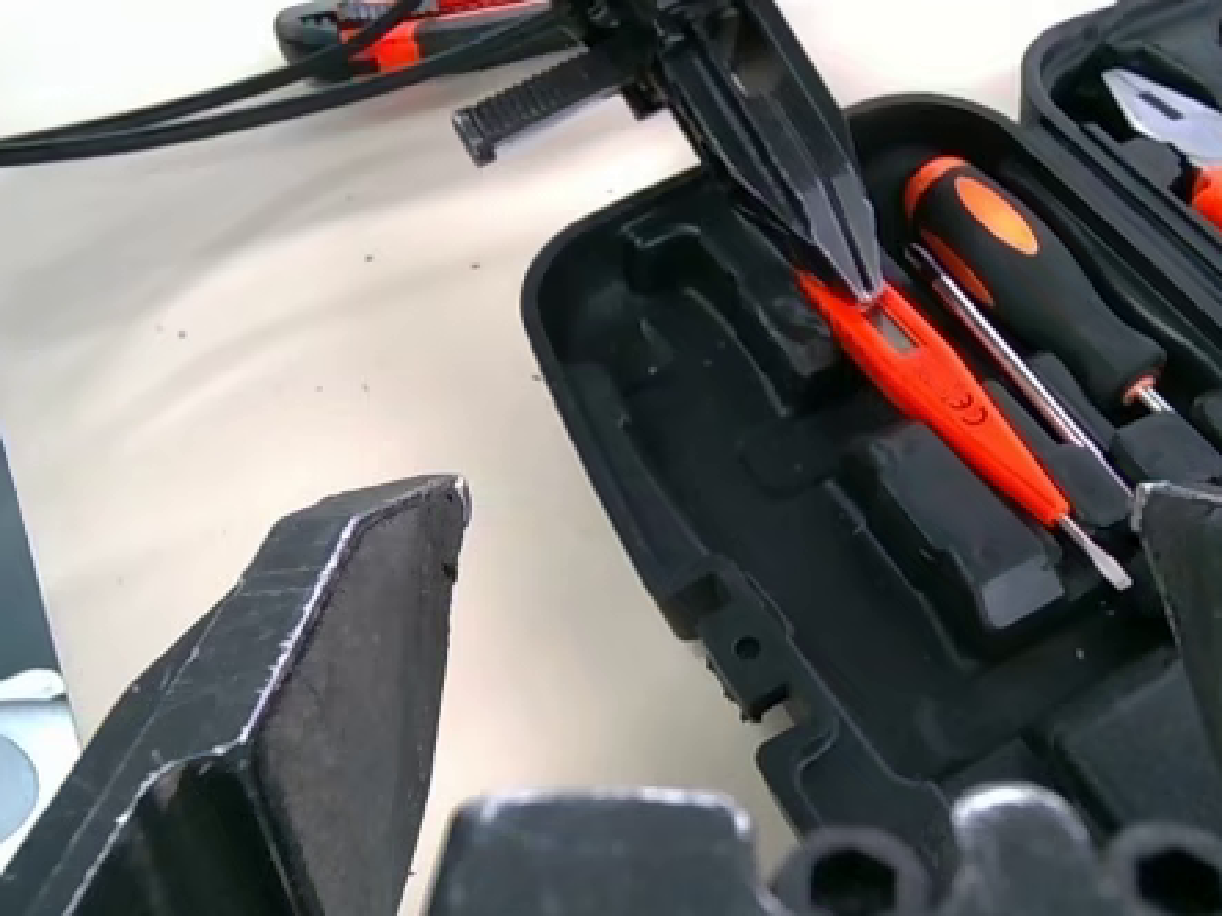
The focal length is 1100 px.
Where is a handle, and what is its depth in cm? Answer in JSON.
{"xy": [975, 224], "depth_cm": 26.8}
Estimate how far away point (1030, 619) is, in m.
0.217
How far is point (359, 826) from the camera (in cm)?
7.2
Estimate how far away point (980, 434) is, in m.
0.232
